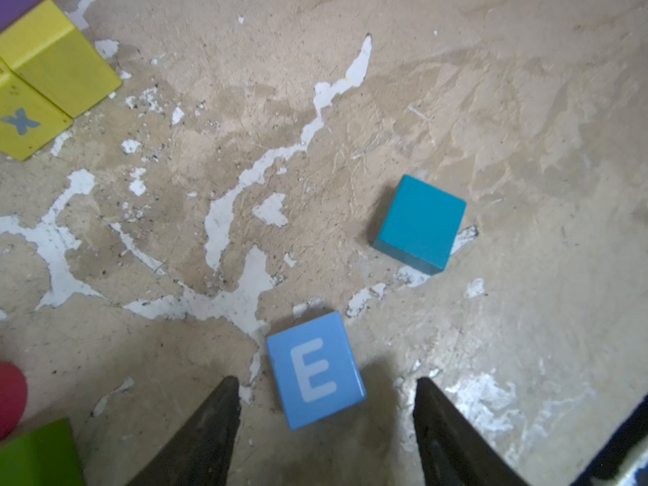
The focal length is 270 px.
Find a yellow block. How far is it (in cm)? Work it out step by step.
Location: (43, 47)
Opposite edges: (31, 84), (84, 37)
Size in the image = √((84 - 31)² + (84 - 37)²) = 71 px
Physical size ≈ 2.9 cm
Distance from the camera = focal length × physical size / size in the image = 270 × 2.9 / 71 = 11.0 cm
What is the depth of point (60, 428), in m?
0.103
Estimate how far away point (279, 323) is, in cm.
11.6
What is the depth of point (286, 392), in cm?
9.7
